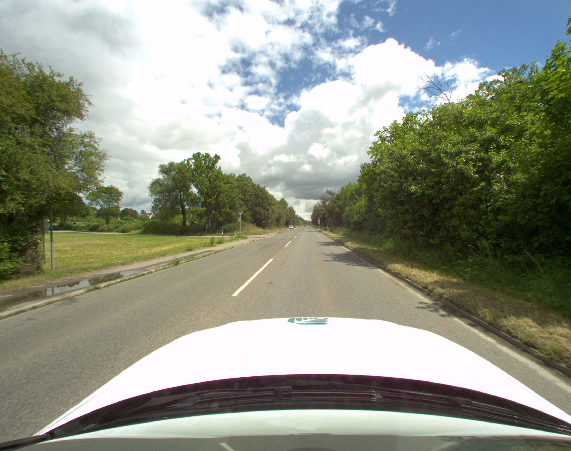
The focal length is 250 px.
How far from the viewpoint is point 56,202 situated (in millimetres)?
9972

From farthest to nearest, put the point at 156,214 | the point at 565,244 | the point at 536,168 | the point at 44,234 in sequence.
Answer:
1. the point at 156,214
2. the point at 44,234
3. the point at 565,244
4. the point at 536,168

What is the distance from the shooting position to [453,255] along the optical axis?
24.6 feet

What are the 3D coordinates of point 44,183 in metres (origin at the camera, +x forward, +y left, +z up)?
(9.05, 8.06, 1.40)

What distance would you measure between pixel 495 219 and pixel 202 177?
51.4m

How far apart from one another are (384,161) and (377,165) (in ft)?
4.73

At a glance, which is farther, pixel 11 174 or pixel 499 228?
pixel 11 174

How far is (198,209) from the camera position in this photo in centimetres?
4576

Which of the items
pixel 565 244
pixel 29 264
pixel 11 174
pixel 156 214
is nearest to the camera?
pixel 565 244

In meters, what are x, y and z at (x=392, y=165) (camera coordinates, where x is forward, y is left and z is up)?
(10.57, -4.71, 2.61)

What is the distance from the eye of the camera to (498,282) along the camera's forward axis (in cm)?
563

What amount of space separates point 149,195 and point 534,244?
181 ft

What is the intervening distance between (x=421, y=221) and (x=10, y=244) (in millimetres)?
14403

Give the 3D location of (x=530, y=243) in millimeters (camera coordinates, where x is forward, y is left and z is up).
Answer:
(6240, -6655, -484)

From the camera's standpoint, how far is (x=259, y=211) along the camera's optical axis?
2078 inches

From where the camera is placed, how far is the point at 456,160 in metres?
8.12

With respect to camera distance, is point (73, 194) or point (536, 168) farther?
point (73, 194)

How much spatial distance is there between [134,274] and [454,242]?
12103 millimetres

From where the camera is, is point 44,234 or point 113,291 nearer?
point 113,291

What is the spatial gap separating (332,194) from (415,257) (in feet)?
146

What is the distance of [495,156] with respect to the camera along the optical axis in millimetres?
7190

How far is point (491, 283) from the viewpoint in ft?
18.6

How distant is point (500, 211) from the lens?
262 inches
